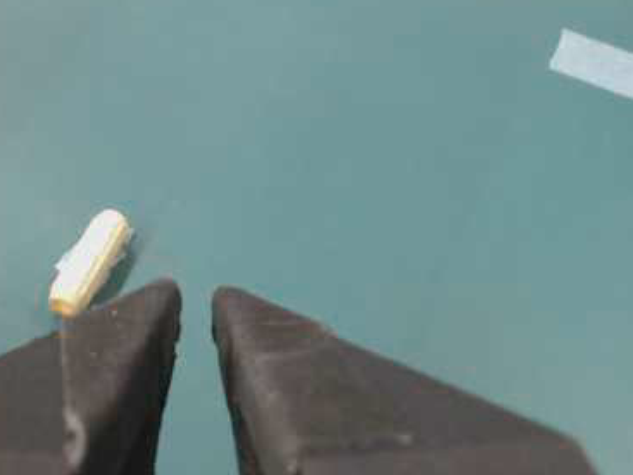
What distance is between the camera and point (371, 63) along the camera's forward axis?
29.3 cm

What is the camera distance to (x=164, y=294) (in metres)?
0.141

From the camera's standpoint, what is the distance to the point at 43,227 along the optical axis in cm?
23.8

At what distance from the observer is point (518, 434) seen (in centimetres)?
9.3

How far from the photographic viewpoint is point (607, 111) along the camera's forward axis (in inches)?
11.99

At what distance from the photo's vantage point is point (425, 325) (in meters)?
0.249

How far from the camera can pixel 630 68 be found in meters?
0.316

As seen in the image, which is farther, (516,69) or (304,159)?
(516,69)

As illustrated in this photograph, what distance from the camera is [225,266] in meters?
0.244

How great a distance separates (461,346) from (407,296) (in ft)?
0.053

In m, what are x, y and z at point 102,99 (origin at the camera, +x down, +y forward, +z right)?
(-0.033, 0.263, -0.050)

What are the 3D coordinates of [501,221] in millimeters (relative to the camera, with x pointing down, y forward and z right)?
(-4, 272, 44)

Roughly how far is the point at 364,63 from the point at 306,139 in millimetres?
33

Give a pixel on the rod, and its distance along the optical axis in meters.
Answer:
(88, 261), 0.231 meters

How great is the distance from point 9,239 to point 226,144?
0.058 meters

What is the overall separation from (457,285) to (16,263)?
0.323 ft

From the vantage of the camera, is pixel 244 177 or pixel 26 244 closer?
pixel 26 244

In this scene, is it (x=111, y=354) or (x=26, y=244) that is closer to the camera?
(x=111, y=354)
